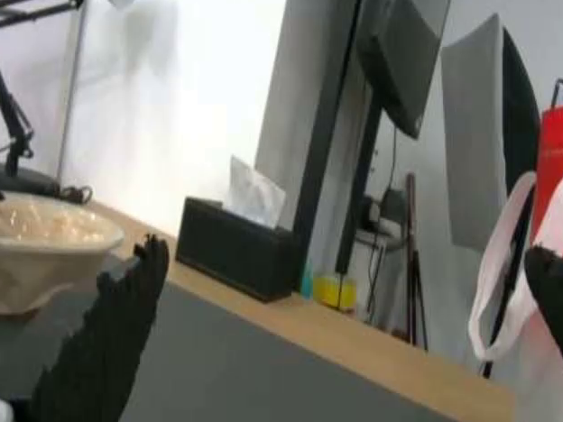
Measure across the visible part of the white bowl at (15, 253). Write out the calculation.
True size ~ 12.8 cm
Opposite edges: (15, 194), (15, 313)
Size in pixels = 313 - 194 = 119 px
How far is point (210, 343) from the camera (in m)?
0.55
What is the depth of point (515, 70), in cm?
156.2
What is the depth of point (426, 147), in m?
2.95
